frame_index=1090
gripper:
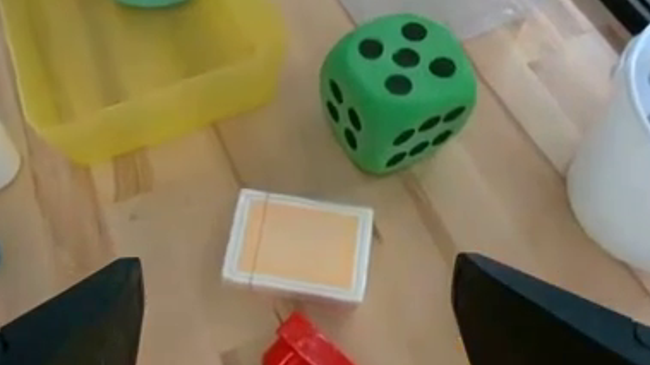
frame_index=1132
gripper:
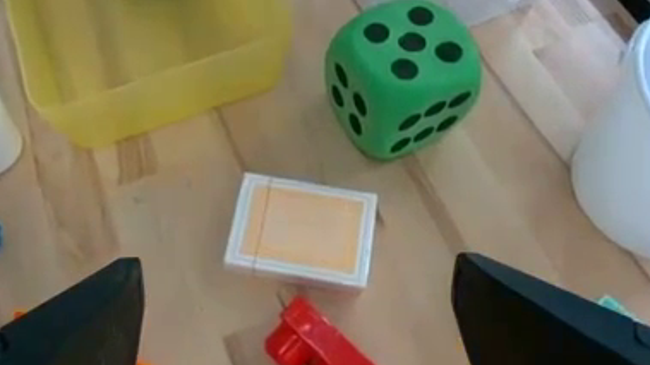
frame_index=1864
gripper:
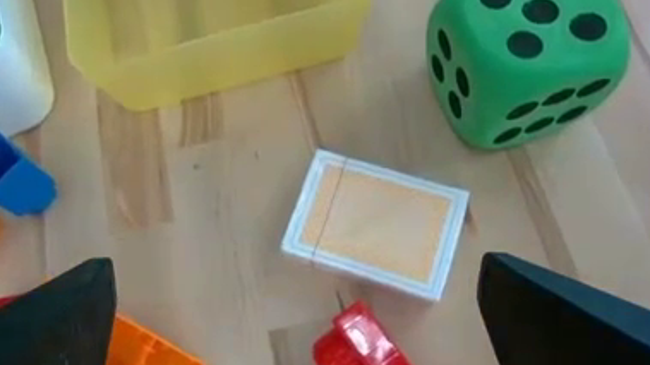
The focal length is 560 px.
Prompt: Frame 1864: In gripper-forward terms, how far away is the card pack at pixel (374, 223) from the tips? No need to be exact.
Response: 8 in.

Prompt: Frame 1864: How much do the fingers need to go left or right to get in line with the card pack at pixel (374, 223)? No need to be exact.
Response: Right 2 in.

